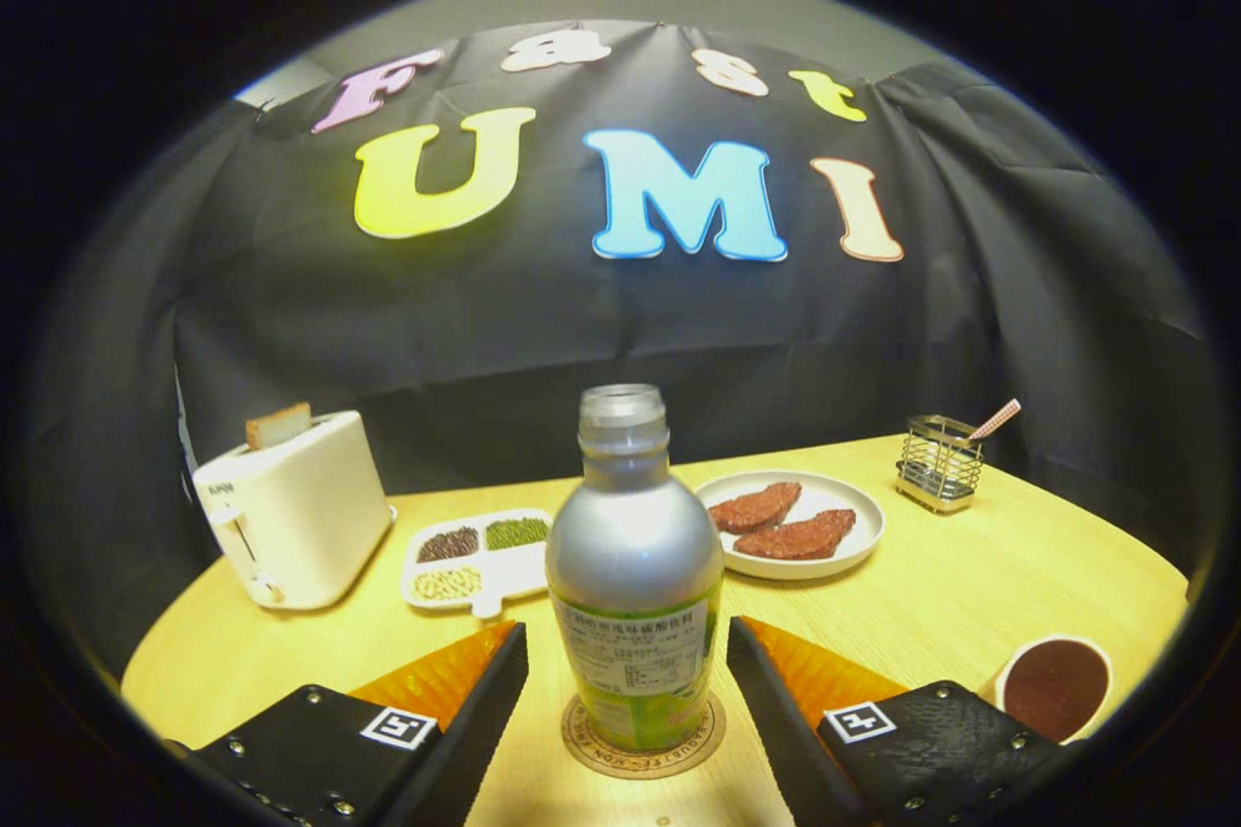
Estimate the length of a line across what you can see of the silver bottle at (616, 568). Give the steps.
Real size: about 5.2 cm
Endpoints: (547, 568), (722, 568)
Apparent size = 722 - 547 = 175 px
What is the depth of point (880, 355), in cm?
70.1
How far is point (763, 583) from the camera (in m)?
0.30
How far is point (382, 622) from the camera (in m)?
0.26
